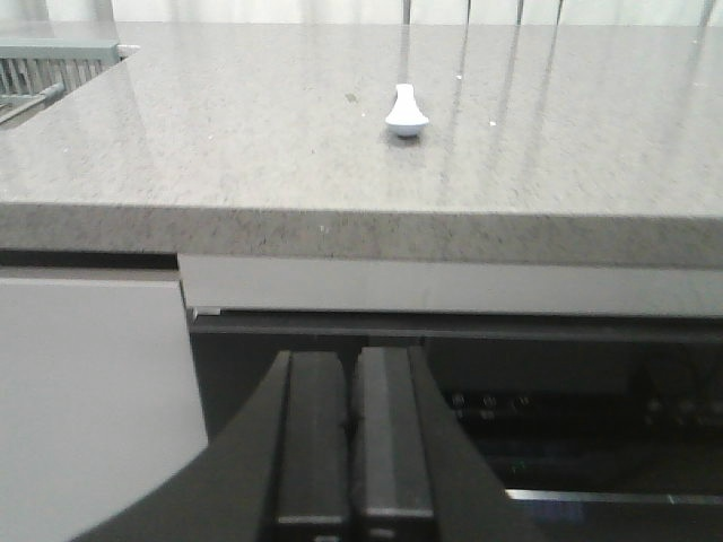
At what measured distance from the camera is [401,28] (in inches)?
34.18

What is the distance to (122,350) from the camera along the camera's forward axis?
1.398ft

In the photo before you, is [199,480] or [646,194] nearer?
[199,480]

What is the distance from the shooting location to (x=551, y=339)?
40.4 centimetres

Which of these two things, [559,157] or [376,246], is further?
[559,157]

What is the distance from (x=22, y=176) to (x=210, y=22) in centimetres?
60.6

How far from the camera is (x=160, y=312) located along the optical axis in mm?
407

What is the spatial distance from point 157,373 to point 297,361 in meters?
0.364

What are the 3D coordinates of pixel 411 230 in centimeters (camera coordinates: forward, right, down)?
(36.7, 4.1, -1.1)

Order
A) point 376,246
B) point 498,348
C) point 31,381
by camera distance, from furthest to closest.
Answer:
point 31,381
point 498,348
point 376,246

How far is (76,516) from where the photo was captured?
0.529 metres

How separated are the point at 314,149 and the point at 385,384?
0.367m

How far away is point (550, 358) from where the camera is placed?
0.413m

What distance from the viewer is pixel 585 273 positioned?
0.384 meters

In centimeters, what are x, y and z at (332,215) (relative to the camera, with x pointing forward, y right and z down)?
(36.4, -1.1, -2.2)

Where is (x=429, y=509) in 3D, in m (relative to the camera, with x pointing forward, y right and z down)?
(0.070, 0.010, 0.033)

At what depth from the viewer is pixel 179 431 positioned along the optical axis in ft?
1.533

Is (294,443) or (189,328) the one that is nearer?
(294,443)

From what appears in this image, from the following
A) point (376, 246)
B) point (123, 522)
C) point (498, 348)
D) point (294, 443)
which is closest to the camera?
point (123, 522)

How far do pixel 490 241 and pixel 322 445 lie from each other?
301mm

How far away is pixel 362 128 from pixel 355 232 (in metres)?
0.156

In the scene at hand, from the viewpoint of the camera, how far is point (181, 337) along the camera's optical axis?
41.6 cm

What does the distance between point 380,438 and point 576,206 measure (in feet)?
1.045
